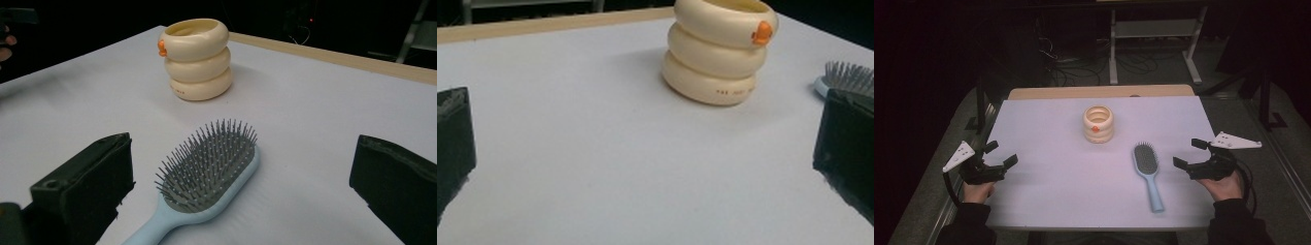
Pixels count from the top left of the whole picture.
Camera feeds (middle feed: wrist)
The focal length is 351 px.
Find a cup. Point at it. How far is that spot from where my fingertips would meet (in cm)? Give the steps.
Where the fingertips would meet: pixel (642, 100), depth ≈ 11.4 cm
Cup: pixel (718, 45), depth ≈ 32.8 cm
Forward = object depth − fingertip depth = 32.8 − 11.4 = 21.4 cm
Right of the fingertips ≈ 8.9 cm
Down from the fingertips ≈ -3.7 cm
Distance = √(forward² + right² + down²) = √(21.4² + 8.9² + (-3.7)²) = 23.5 cm
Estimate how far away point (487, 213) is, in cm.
21.2
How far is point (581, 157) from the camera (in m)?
0.268
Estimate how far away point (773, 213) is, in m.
0.246
